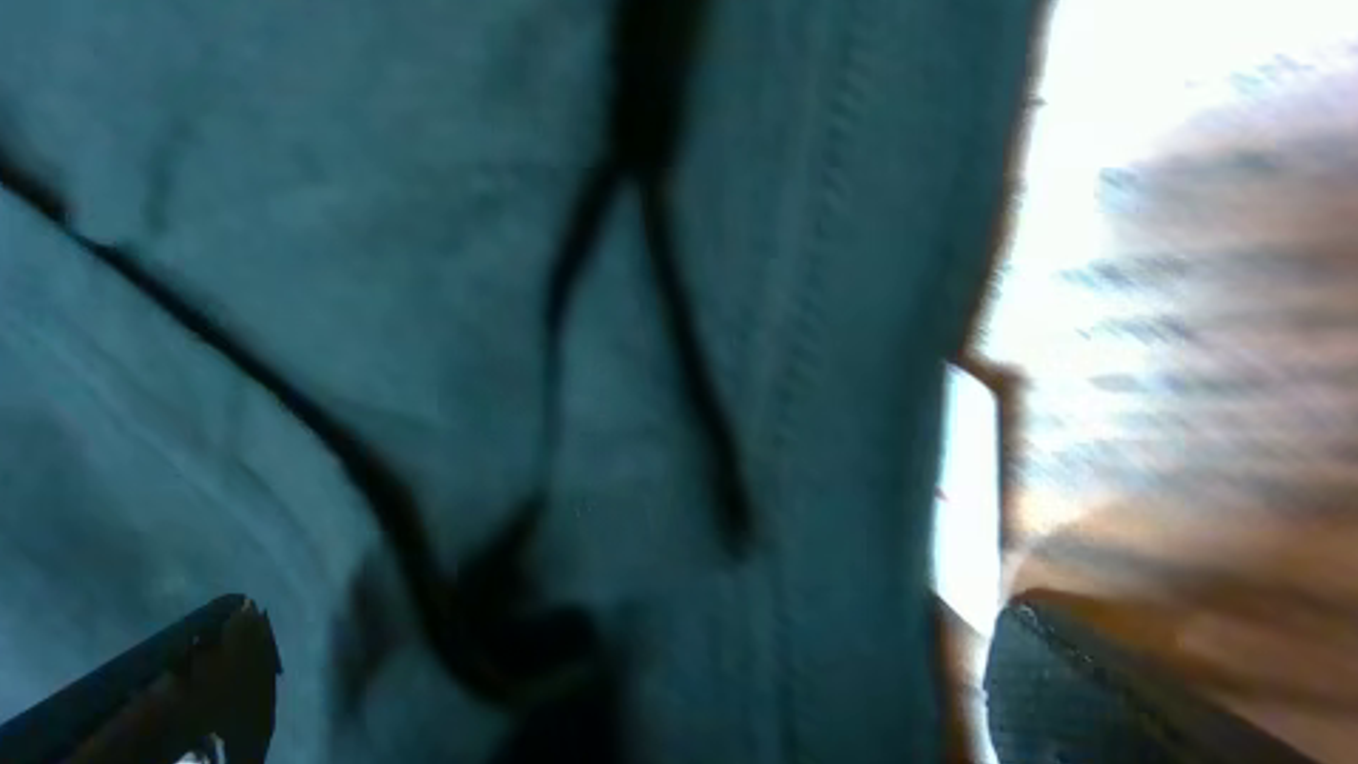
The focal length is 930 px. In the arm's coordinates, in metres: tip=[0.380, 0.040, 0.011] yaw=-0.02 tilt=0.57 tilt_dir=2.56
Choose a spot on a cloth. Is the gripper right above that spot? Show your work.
Cloth: pixel (384, 288)
Going straight down, the gripper lands at: (700, 585)
Offset right in the picture: about -0.042 m
Offset up in the picture: about 0.034 m
Picture right, in the arm's axes = (cos(yaw), sin(yaw)) = (cos(-0.02), sin(-0.02)) = (1.000, -0.020)
Picture up, in the arm's axes = (-sin(yaw), cos(yaw)) = (0.020, 1.000)
Move = offset right * picture right + offset up * picture up = -0.042 * (1.000, -0.020) + 0.034 * (0.020, 1.000) = (-0.041, 0.035) m
Goal = tip + move = (0.380, 0.040) + (-0.041, 0.035) = (0.339, 0.075) m
Distance to move = sqrt((-0.041)^2 + 0.035^2) = 0.054 m
Lined up (within 0.02 m)? 0.054 >= 0.02, so no
